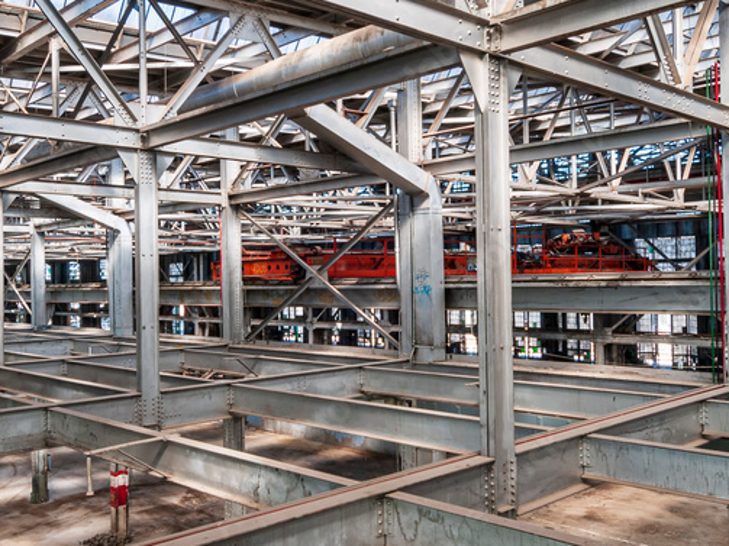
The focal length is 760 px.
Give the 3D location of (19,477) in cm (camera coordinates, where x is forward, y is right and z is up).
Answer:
(1272, -573, -339)

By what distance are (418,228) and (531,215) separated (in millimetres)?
10828

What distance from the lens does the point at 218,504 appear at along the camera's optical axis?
11.1 m

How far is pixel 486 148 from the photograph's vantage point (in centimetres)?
569

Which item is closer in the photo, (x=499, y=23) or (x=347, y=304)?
(x=499, y=23)

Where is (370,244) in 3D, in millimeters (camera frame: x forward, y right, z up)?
(33701, 266, 1298)

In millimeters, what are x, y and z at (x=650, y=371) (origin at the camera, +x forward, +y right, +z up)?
(10903, 4092, -1407)

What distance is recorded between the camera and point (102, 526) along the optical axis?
32.6 ft

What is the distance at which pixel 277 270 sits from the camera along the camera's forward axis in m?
22.7

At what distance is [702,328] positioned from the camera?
2064cm

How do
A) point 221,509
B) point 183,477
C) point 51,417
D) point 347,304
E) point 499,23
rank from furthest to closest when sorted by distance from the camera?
point 347,304 → point 221,509 → point 51,417 → point 183,477 → point 499,23

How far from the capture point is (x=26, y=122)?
27.7 feet

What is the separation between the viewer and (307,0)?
4654 millimetres

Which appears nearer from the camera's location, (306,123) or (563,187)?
(306,123)

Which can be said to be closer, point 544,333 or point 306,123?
point 306,123

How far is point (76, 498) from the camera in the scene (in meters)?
11.3

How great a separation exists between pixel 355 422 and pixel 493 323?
284 centimetres

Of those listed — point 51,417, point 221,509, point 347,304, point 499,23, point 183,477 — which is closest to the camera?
point 499,23

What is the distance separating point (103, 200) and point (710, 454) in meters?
17.9

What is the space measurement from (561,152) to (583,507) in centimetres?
488

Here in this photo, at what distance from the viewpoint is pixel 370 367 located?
35.1 ft

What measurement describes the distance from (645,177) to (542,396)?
17697 mm

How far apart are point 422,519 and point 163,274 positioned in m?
35.4
